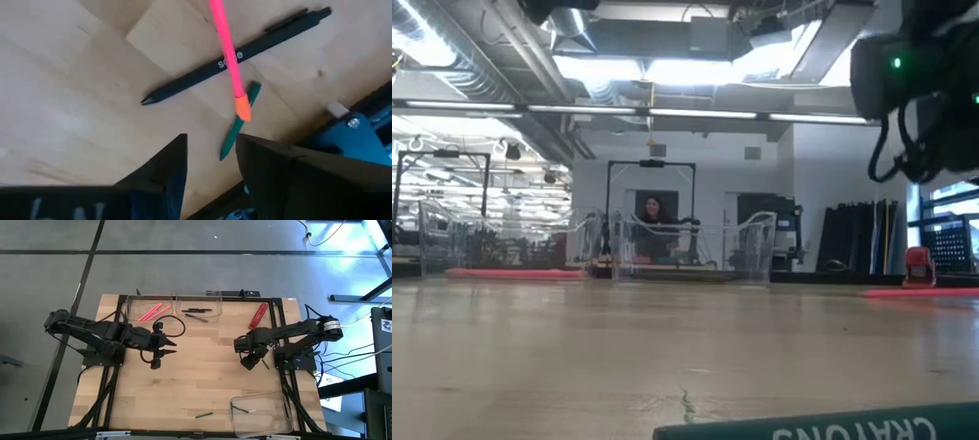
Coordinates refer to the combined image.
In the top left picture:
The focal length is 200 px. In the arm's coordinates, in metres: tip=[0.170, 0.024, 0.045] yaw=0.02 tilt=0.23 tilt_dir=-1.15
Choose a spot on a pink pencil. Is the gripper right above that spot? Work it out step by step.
Pink pencil: at (226, 52)
Where the gripper would land: (202, 90)
Gap right in the picture ≈ 0.014 m
Gap up in the picture ≈ 0.035 m
Picture right, in the arm's axes = (cos(yaw), sin(yaw)) = (cos(0.02), sin(0.02)) = (1.000, 0.020)
Picture up, in the arm's axes = (-sin(yaw), cos(yaw)) = (-0.020, 1.000)
Move = gap right · picture right + gap up · picture up = 0.014 · (1.000, 0.020) + 0.035 · (-0.020, 1.000) = (0.013, 0.035) m
Goal = tip + move = (0.170, 0.024) + (0.013, 0.035) = (0.183, 0.059) m
Distance to move = √(0.013² + 0.035²) = 0.037 m
Lined up (within 0.02 m)? 0.037 ≥ 0.02, so no
